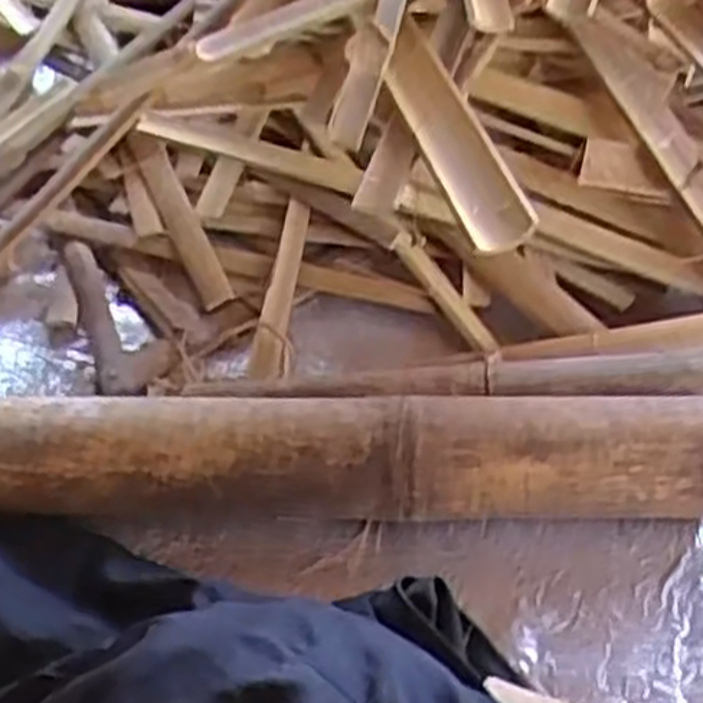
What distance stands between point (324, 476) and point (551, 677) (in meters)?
0.20

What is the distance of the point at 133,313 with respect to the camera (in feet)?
3.05

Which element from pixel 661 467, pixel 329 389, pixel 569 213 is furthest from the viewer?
pixel 569 213

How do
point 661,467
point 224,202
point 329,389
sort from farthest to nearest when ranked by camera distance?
1. point 224,202
2. point 329,389
3. point 661,467

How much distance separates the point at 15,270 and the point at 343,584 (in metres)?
0.46

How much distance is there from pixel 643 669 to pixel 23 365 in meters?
0.56

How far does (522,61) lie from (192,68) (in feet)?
1.02

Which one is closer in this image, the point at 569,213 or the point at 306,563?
the point at 306,563

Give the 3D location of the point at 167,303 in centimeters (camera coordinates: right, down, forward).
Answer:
(-16.2, -4.2, 92.6)

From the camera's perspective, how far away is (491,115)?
37.69 inches

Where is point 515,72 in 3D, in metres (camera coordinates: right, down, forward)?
(0.148, -0.253, 0.969)

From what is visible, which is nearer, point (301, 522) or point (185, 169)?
point (301, 522)

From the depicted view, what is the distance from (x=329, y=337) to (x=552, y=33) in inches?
13.14

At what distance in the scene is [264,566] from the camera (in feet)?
2.44

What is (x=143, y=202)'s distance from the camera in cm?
98.3

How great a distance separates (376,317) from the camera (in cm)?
91.9

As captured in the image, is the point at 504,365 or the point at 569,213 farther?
the point at 569,213

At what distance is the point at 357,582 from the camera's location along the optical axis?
732mm

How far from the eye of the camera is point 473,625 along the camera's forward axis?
0.69 metres

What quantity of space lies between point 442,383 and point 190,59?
32.1 centimetres

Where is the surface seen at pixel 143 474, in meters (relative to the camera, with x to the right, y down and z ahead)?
(-0.142, 0.084, 0.714)

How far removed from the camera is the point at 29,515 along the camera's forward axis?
729 mm

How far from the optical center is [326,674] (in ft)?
1.74
